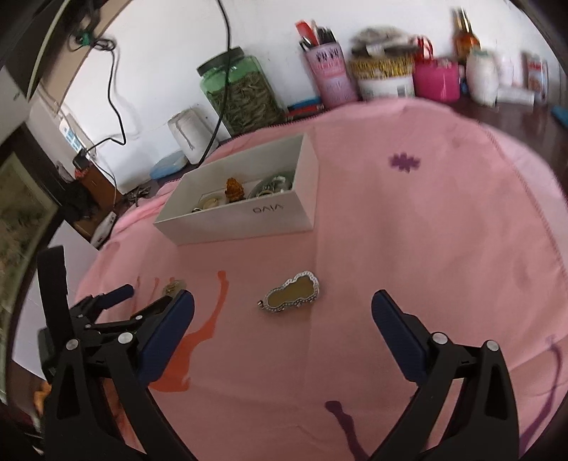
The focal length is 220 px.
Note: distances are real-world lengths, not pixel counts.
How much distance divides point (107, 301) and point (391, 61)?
1.608ft

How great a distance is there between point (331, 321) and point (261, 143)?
0.903ft

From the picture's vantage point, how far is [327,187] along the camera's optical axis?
210 millimetres

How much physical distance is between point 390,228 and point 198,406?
0.207 metres

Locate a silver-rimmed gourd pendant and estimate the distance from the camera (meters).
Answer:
(291, 291), 0.152 meters

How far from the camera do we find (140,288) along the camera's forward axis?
0.800 ft

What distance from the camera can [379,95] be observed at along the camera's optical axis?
26.0 centimetres

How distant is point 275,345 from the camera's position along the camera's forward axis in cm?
13.6

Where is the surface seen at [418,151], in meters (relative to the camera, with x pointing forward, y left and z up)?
(0.188, -0.145, 0.086)

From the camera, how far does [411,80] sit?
22.9 cm

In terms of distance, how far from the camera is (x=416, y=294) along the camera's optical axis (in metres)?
0.116

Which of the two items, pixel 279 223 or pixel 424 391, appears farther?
pixel 279 223

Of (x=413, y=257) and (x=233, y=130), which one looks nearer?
(x=413, y=257)

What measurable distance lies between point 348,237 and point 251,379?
0.129 m

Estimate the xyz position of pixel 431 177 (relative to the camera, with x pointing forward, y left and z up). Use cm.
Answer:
(16.3, -13.8, 5.1)

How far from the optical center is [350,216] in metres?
0.177

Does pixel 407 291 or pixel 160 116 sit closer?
pixel 407 291

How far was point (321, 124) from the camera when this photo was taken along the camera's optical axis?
0.291 m
